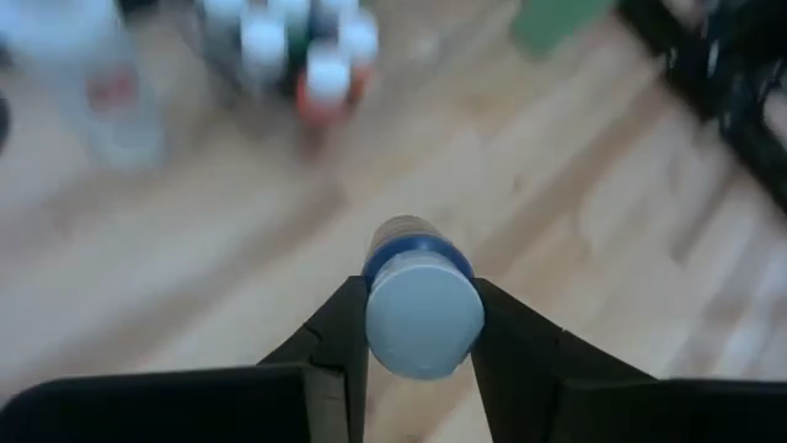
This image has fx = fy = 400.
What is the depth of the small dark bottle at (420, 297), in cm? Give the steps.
True size ≈ 2.5 cm
Edge pixels: (366, 300), (478, 295)
Apparent size = sqrt((478 - 366)^2 + (300 - 295)^2) = 112 px
Distance from the camera = focal length * true size / apparent size = 400 * 2.5 / 112 = 8.9 cm
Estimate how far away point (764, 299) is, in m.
0.467
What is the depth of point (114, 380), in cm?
3.4
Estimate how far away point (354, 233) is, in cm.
32.4
